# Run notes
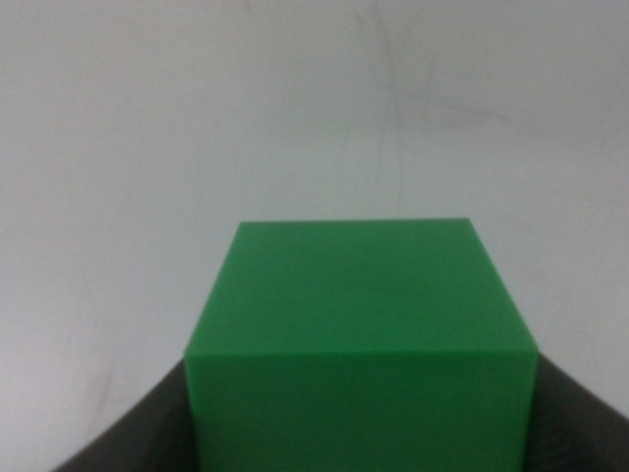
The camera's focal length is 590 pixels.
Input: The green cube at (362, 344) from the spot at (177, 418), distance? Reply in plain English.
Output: ~30 mm
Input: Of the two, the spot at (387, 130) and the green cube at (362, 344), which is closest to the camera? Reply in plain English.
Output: The green cube at (362, 344) is nearer the lens.
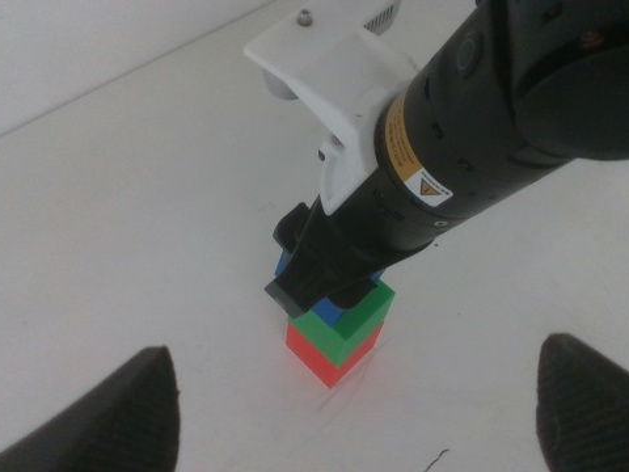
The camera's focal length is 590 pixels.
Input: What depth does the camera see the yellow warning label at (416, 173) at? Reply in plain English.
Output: I'd say 211 mm.
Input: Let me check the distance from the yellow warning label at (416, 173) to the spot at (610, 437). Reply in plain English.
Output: Close to 134 mm.
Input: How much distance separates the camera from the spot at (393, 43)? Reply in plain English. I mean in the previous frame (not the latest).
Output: 168 mm.
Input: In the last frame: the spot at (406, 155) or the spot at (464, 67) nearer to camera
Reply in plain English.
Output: The spot at (464, 67), by the look of it.
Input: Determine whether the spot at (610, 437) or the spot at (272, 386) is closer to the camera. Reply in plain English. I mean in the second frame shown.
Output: The nearer one is the spot at (610, 437).
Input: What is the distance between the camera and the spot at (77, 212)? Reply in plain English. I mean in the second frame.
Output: Close to 553 mm.
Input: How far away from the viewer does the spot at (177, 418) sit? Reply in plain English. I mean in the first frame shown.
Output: It's about 89 mm away.
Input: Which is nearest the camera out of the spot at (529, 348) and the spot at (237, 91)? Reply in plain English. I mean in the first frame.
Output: Pretty sure it's the spot at (529, 348).
